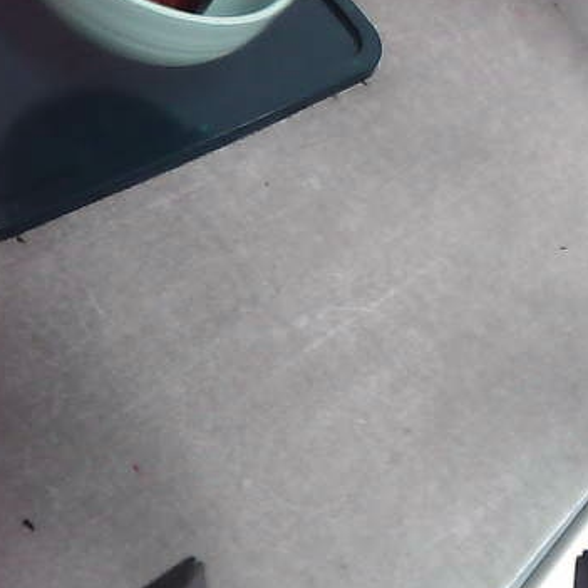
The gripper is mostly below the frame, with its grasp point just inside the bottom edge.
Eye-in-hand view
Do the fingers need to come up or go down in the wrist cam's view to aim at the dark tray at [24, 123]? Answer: up
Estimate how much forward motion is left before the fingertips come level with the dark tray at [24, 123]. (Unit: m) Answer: 0.253m
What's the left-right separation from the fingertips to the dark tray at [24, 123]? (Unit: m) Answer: left by 0.164m
